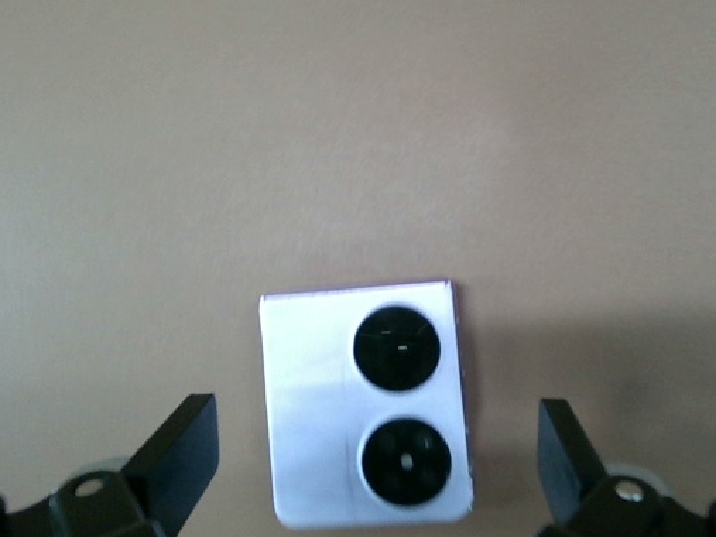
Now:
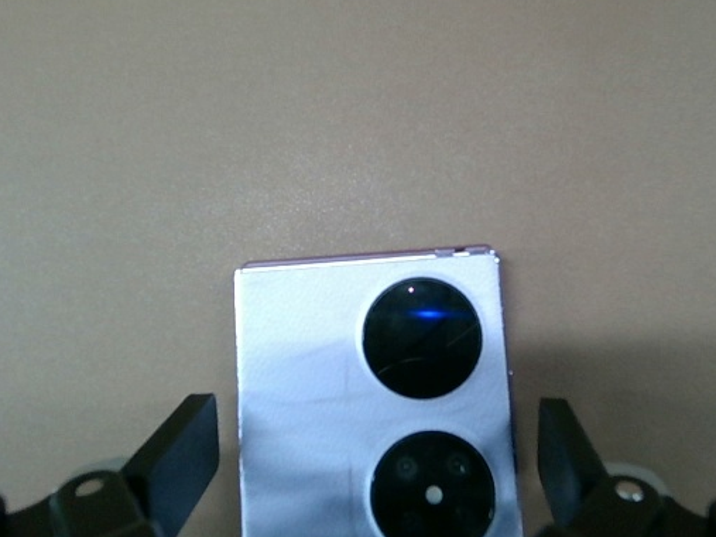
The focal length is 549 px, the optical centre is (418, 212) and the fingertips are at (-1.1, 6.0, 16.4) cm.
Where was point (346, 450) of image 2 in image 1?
[344, 430]
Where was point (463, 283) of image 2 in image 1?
[426, 308]
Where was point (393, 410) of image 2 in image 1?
[376, 402]
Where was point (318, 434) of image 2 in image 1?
[324, 419]
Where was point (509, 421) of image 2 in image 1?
[461, 408]
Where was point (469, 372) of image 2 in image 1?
[431, 373]
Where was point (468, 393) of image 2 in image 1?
[431, 389]
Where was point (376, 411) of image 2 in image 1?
[364, 403]
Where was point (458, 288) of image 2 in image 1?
[422, 312]
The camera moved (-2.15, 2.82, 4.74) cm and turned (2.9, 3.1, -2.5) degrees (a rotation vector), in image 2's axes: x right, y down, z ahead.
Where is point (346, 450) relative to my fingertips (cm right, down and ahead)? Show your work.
In image 1: (344, 430)
Lens distortion: small
With the camera's turn undone = (344, 430) rotated by (-2.9, -3.1, 2.5) degrees = (301, 461)
Disparity in x = 301 − 346 = -45 px
Pixels from centre = 301 − 418 = -117 px
Depth = (focal length × move right − pixels from centre × move ahead) ÷ disparity = (549 × (-2.15) − (-117) × 4.74) ÷ (-45) = (-1180.35 − (-554.58)) ÷ (-45) = -625.77 ÷ (-45) = 13.9 cm
Right of the camera = (x − centre x) × depth ÷ focal length = (346 − 418) × 13.9 ÷ 549 = -1.8 cm
Down from the camera = (y − centre y) × depth ÷ focal length = (450 − 212) × 13.9 ÷ 549 = 6.0 cm
From the fingertips = (right, down, depth) − fingertips = (-1.8, 6.0, 13.9) − (-1.1, 6.0, 16.4) = (-0.7, 0.0, -2.5) cm
Would closing now pinch that exact spot? yes
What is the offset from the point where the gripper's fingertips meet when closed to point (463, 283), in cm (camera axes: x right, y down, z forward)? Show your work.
In image 1: (426, 308)
Lens distortion: small
With the camera's turn undone = (426, 308) rotated by (-2.9, -3.1, 2.5) degrees = (391, 337)
Disparity in x = 391 − 463 = -72 px
Pixels from centre = 391 − 418 = -27 px
Depth = (focal length × move right − pixels from centre × move ahead) ÷ disparity = (549 × (-2.15) − (-27) × 4.74) ÷ (-72) = (-1180.35 − (-127.98)) ÷ (-72) = -1052.37 ÷ (-72) = 14.6 cm
Right of the camera = (x − centre x) × depth ÷ focal length = (463 − 418) × 14.6 ÷ 549 = 1.2 cm
Down from the camera = (y − centre y) × depth ÷ focal length = (283 − 212) × 14.6 ÷ 549 = 1.9 cm
From the fingertips = (right, down, depth) − fingertips = (1.2, 1.9, 14.6) − (-1.1, 6.0, 16.4) = (2.3, -4.1, -1.8) cm
Would closing now pinch that exact spot? no
